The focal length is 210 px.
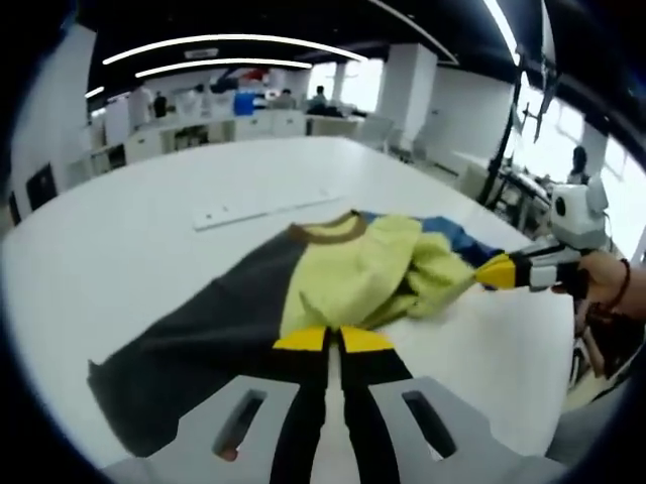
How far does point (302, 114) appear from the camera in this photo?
6.937 ft

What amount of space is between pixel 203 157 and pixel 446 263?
0.728 metres

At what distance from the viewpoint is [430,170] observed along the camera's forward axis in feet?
11.533

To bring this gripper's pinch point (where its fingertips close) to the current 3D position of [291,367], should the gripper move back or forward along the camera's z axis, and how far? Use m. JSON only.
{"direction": "back", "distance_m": 0.054}

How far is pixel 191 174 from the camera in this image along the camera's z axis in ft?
1.536

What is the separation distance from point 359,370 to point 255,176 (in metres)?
0.495

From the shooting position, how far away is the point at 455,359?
0.563 ft

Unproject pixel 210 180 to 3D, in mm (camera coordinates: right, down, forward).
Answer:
(-288, -137, 441)

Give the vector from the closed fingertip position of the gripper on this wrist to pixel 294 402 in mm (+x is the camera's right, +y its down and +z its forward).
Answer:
(-8, -2, -75)

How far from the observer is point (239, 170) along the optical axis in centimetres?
50.2

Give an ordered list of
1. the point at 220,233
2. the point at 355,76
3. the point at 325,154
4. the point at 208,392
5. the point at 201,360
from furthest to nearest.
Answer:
the point at 355,76 → the point at 325,154 → the point at 220,233 → the point at 201,360 → the point at 208,392

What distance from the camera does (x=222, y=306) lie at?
200 millimetres

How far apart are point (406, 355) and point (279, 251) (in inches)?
7.98

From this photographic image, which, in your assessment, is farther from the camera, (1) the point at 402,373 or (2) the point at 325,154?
(2) the point at 325,154

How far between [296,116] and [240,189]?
2094 mm

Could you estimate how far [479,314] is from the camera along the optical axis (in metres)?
0.223

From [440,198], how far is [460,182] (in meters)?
1.622

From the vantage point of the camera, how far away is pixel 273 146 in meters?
0.734

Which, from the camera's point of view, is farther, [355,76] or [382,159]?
[355,76]

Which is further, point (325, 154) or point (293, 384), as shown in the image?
point (325, 154)

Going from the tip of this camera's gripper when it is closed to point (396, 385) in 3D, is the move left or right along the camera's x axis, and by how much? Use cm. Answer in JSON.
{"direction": "right", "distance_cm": 2.4}

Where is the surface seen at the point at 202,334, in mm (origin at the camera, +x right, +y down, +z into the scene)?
(-124, 92, 164)

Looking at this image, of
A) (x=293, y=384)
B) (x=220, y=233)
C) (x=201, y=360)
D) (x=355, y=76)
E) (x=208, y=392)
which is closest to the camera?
(x=293, y=384)

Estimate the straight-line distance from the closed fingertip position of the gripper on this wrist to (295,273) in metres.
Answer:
0.137

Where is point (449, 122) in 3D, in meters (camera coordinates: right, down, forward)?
(2.353, -2.304, 3.332)

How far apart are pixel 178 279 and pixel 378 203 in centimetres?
39.3

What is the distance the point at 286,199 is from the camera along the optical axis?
16.05 inches
